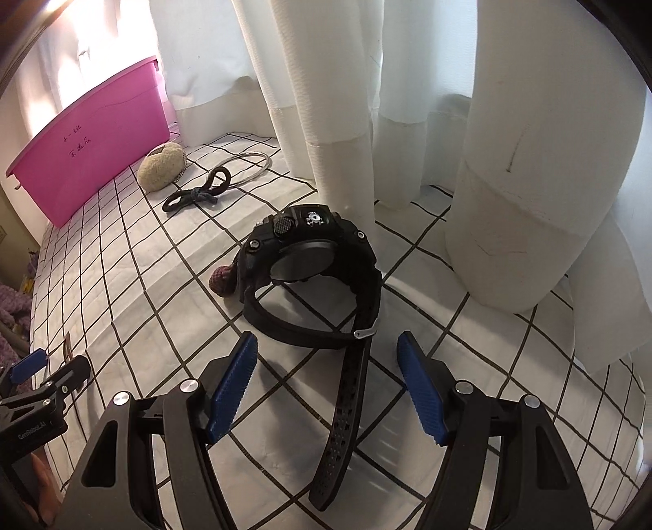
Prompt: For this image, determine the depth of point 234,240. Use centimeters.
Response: 17.4 cm.

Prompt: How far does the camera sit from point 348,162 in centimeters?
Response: 11.5 cm.

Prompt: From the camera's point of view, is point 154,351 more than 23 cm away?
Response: No.

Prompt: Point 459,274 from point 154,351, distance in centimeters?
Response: 19.8 cm.

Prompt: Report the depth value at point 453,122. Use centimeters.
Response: 14.5 cm.

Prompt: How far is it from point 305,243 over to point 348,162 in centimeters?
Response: 4.8 cm.

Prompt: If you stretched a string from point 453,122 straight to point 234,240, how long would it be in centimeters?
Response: 18.8 cm.

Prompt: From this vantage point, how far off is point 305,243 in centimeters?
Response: 10.7 cm.

